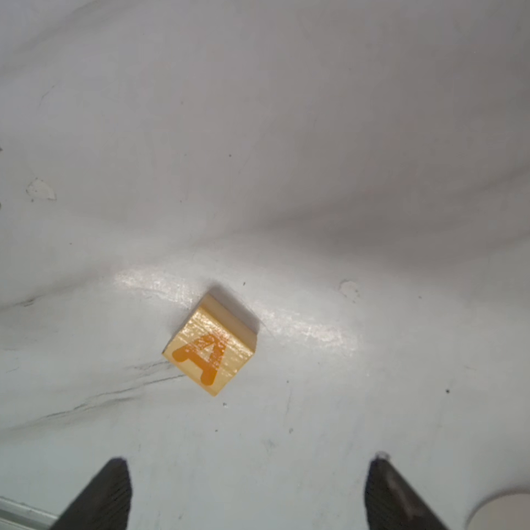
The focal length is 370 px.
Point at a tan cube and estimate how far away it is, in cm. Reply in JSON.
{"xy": [209, 349], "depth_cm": 15.5}
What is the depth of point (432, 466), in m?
0.175
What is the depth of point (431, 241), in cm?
14.5
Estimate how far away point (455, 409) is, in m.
0.165
